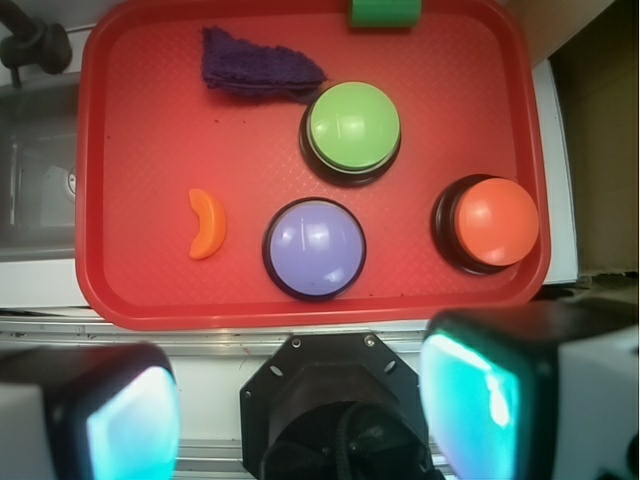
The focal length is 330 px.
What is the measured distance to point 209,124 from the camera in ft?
0.969

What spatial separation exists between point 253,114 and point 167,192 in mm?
104

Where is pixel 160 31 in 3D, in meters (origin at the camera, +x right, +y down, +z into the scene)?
(-0.137, -0.204, 0.300)

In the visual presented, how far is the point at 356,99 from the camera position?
0.866 feet

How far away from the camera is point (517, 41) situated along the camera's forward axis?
0.284 metres

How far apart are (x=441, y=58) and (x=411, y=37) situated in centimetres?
3.5

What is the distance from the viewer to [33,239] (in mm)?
296

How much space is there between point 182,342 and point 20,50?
30.7 centimetres

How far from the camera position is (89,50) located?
0.932 ft

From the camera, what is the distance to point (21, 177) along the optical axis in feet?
0.980

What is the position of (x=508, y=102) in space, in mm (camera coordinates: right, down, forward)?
(194, -135, 299)

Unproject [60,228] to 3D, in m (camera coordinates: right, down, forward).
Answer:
(-0.228, -0.015, 0.296)

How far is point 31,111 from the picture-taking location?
0.301 m

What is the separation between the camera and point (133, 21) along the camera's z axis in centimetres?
29.5

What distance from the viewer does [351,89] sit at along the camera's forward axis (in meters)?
0.265

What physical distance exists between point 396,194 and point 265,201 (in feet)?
0.379

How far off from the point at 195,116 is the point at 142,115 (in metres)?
0.049

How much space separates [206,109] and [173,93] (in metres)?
0.035
